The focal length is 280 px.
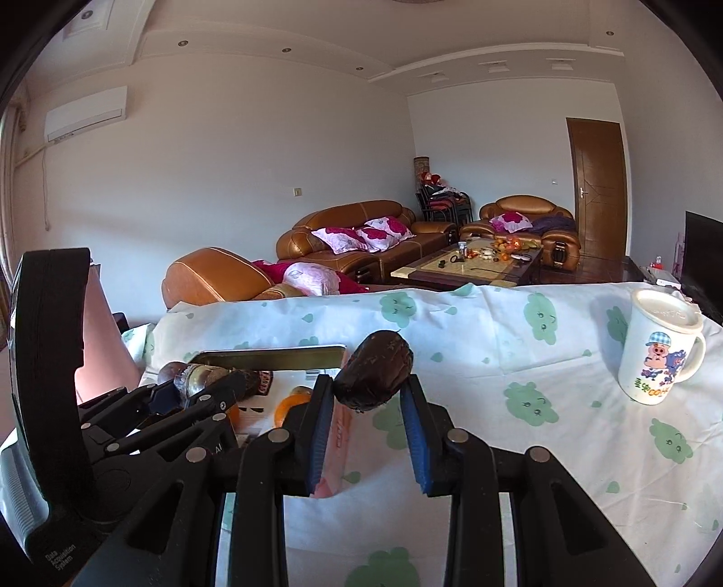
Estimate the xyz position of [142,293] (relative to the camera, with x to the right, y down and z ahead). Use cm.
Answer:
(-185.8, -15.0, 176.4)

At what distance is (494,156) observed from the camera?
3.437 metres

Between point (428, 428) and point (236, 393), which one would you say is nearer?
point (428, 428)

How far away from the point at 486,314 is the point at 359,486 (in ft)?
0.748

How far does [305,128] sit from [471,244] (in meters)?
2.247

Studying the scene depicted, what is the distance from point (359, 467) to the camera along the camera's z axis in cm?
19.6

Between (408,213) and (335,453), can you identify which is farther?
(408,213)

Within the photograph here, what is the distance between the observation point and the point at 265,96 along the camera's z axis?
215.9 centimetres

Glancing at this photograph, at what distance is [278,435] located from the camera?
0.248 feet

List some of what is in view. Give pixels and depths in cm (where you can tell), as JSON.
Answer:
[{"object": "white cartoon mug", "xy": [658, 348]}, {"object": "tin", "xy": [271, 357], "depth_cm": 30.5}, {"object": "cloud-print tablecloth", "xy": [520, 357], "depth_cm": 27.9}, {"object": "dark wrinkled passion fruit", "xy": [374, 377], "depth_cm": 10.6}]

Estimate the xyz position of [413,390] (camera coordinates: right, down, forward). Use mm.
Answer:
(19, 31, 103)

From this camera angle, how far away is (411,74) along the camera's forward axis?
114.79 inches

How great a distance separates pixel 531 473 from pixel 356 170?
3.749 meters

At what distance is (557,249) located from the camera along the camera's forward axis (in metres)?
2.541

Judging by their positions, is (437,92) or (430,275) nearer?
(430,275)

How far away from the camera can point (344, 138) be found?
3053 mm

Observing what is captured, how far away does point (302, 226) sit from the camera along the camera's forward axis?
8.756 ft

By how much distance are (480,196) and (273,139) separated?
3.127 meters
